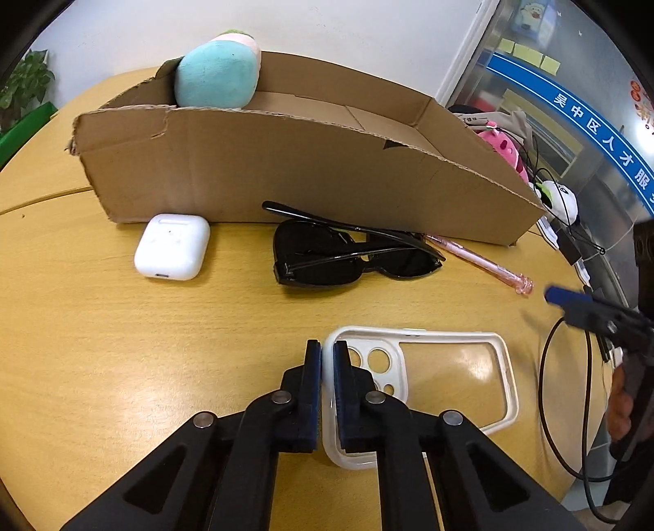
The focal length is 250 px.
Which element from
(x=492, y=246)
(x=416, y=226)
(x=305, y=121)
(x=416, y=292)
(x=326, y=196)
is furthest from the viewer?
(x=492, y=246)

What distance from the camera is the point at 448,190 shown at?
0.522 feet

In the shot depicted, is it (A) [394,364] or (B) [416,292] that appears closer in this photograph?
(A) [394,364]

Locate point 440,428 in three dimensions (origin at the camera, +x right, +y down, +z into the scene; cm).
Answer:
(3.4, 4.3, 5.9)

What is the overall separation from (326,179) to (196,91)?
188mm

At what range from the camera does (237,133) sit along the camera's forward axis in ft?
0.314

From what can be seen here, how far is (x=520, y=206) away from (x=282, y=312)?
9.64 inches

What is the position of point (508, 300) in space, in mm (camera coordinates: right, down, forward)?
(191, 18, 209)

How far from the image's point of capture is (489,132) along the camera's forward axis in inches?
16.23

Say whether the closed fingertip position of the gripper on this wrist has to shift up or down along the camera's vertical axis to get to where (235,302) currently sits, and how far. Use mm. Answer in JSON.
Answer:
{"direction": "up", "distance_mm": 24}

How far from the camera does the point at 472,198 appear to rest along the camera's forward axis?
0.561 feet

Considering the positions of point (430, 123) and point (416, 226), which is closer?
point (416, 226)

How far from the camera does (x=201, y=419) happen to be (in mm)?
61

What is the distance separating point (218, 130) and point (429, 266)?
170mm

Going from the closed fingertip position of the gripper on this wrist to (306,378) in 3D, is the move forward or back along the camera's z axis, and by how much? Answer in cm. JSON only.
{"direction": "back", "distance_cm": 4.4}

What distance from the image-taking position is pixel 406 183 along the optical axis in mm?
149

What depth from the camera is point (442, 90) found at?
2.497ft

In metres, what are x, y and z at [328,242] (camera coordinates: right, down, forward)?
(0.003, -0.024, 0.150)

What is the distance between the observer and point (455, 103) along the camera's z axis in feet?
2.585

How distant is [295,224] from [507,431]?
0.714 feet

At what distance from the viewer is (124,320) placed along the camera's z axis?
10.4 centimetres

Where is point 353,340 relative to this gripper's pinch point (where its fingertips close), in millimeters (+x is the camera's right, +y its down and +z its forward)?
(17, -2, 9)

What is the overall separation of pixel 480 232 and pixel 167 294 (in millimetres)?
282

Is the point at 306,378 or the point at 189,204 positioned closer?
the point at 306,378

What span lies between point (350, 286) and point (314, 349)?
61mm

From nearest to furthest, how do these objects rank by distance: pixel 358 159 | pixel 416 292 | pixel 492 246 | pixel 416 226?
1. pixel 358 159
2. pixel 416 292
3. pixel 416 226
4. pixel 492 246

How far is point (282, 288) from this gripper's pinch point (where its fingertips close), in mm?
42
